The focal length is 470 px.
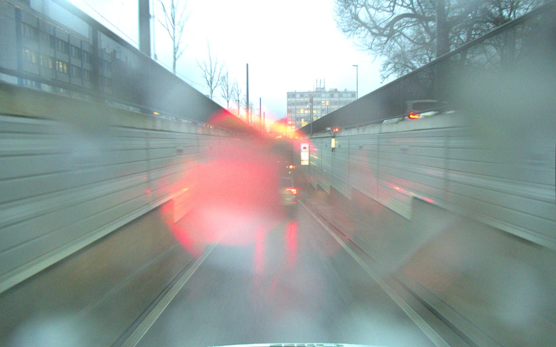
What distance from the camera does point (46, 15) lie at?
452 centimetres

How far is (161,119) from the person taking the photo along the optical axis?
839 cm

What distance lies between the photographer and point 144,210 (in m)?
7.12

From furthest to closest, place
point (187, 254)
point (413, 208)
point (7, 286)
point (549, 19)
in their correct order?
point (413, 208) > point (187, 254) > point (549, 19) > point (7, 286)

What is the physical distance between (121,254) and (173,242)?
3.05 metres

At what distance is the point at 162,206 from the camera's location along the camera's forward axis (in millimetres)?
8276

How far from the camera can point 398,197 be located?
10.6 m

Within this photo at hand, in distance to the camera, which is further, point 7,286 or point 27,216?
point 27,216

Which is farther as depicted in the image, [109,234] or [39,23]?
[109,234]

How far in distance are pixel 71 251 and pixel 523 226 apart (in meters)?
4.83

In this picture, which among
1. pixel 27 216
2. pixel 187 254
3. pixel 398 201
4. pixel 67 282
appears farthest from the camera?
pixel 398 201

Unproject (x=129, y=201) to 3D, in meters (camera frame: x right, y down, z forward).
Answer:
(-2.06, 0.40, 6.28)

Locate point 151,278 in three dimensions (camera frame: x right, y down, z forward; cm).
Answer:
(-178, 140, 637)

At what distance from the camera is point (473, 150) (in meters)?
6.75

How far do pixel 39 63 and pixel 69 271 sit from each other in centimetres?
189

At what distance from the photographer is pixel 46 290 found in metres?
3.95

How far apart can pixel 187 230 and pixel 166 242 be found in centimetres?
224

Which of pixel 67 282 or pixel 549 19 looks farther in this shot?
pixel 549 19

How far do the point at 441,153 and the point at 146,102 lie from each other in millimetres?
5154

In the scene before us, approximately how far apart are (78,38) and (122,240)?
2.42m

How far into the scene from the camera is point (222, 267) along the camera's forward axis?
727 centimetres

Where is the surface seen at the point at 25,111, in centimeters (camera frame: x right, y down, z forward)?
(-207, -45, 375)

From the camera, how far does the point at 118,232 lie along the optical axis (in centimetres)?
591
